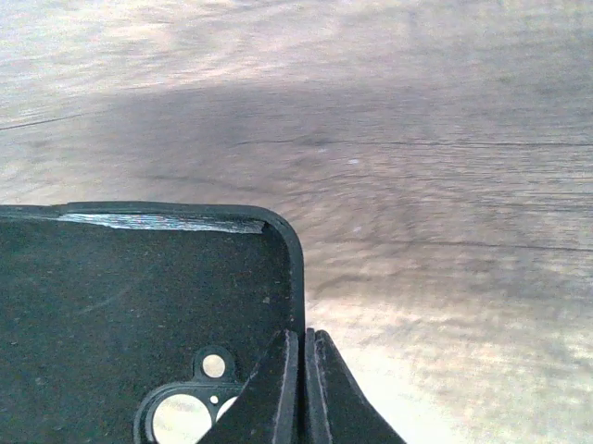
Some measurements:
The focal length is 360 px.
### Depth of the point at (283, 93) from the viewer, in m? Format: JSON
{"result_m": 0.169}

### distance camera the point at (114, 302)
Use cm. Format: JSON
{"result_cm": 16.7}

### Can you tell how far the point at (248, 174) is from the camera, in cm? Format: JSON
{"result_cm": 16.9}

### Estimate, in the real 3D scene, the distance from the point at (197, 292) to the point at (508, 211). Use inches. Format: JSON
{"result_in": 5.0}

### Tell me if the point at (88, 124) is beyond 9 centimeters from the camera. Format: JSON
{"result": true}

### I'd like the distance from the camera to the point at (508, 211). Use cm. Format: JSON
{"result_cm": 13.5}

